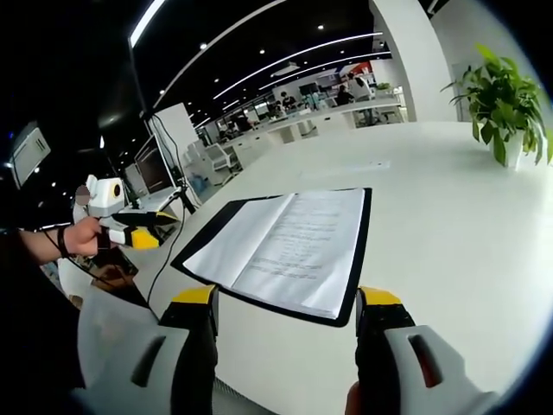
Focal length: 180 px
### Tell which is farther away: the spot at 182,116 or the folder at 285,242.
the spot at 182,116

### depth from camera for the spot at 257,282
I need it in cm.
Maybe 27.6 cm.

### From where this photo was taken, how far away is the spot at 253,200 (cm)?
Around 58.0 cm.

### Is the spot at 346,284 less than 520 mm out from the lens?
yes

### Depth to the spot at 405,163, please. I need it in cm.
Roughly 42.7 cm from the viewpoint.

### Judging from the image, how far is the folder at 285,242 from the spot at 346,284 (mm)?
Around 145 mm, point to point.

